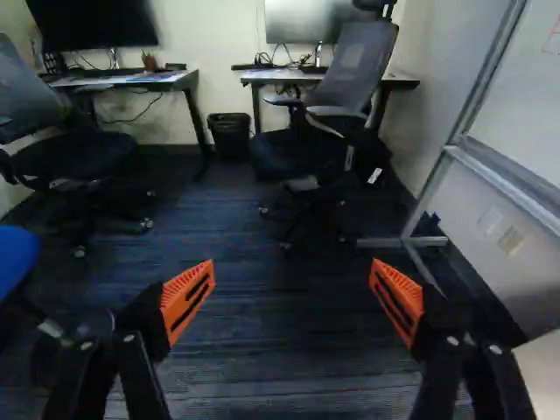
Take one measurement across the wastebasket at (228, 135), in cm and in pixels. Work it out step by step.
Real size ≈ 41.6 cm
Edge pixels: (228, 113), (228, 159)
Apparent size = 159 - 113 = 46 px
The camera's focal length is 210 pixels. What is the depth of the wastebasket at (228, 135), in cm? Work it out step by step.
Distance from the camera = focal length * real size / apparent size = 210 * 41.6 / 46 = 189.9 cm
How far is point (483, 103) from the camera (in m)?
0.707
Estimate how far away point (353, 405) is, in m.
0.744
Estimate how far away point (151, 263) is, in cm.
118.0
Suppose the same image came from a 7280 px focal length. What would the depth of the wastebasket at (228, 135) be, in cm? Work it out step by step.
Distance from the camera = focal length * real size / apparent size = 7280 * 41.6 / 46 = 6583.7 cm
